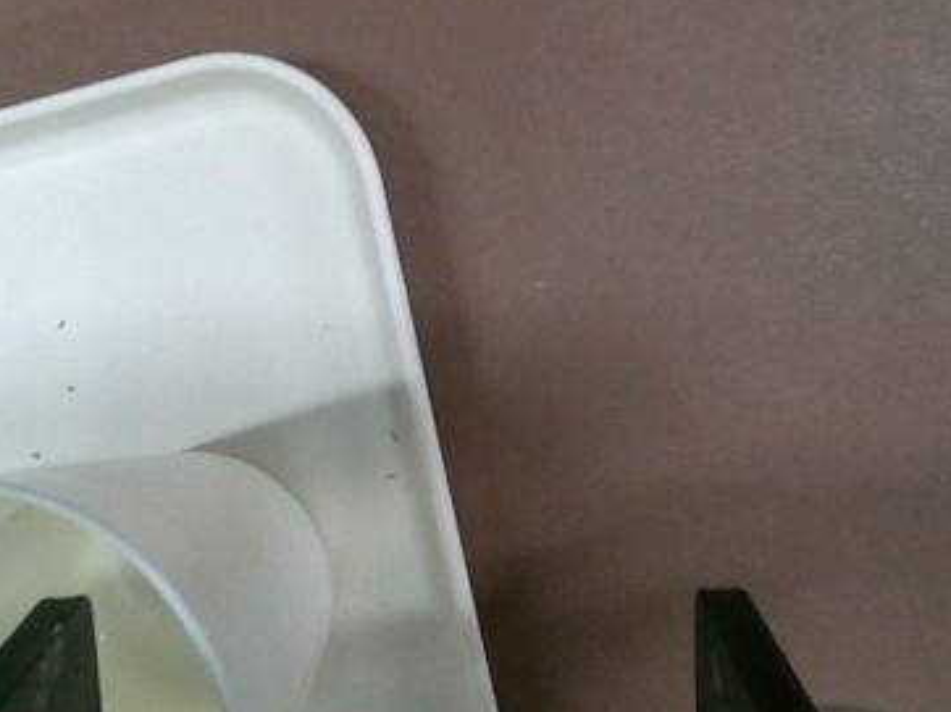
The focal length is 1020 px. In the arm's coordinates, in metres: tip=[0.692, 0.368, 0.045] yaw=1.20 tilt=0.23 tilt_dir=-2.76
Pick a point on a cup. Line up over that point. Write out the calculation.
Cup: pixel (198, 558)
Going straight down, the gripper lands at: (441, 547)
Error right in the image ≈ -0.026 m
Error up in the image ≈ 0.012 m
Image right, in the arm's axes = (cos(yaw), sin(yaw)) = (cos(1.20), sin(1.20)) = (0.362, 0.932)
Image up, in the arm's axes = (-sin(yaw), cos(yaw)) = (-0.932, 0.362)
Move = error right × image right + error up × image up = -0.026 × (0.362, 0.932) + 0.012 × (-0.932, 0.362) = (-0.021, -0.020) m
Goal = tip + move = (0.692, 0.368) + (-0.021, -0.020) = (0.671, 0.348) m
Distance to move = √((-0.021)² + (-0.020)²) = 0.029 m
Already lined up (within 0.02 m)? 0.029 ≥ 0.02, so no
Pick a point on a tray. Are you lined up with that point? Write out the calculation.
Tray: pixel (137, 264)
Going straight down, the gripper lands at: (441, 547)
Error right in the image ≈ -0.066 m
Error up in the image ≈ 0.058 m
Image right, in the arm's axes = (cos(yaw), sin(yaw)) = (cos(1.20), sin(1.20)) = (0.362, 0.932)
Image up, in the arm's axes = (-sin(yaw), cos(yaw)) = (-0.932, 0.362)
Move = error right × image right + error up × image up = -0.066 × (0.362, 0.932) + 0.058 × (-0.932, 0.362) = (-0.078, -0.041) m
Goal = tip + move = (0.692, 0.368) + (-0.078, -0.041) = (0.614, 0.327) m
Distance to move = √((-0.078)² + (-0.041)²) = 0.088 m
Lined up (within 0.02 m)? 0.088 ≥ 0.02, so no
